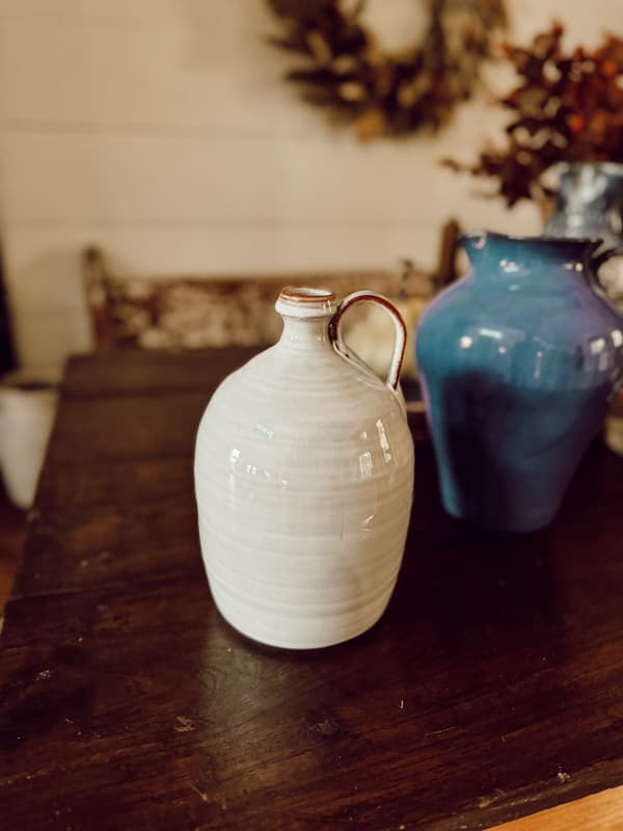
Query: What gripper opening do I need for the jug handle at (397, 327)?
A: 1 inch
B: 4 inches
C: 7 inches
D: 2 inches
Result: D
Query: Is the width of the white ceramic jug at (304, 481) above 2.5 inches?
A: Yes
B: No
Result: A
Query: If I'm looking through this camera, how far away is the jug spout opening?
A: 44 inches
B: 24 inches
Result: B
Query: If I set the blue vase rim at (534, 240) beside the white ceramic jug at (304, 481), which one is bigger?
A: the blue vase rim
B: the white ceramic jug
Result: B
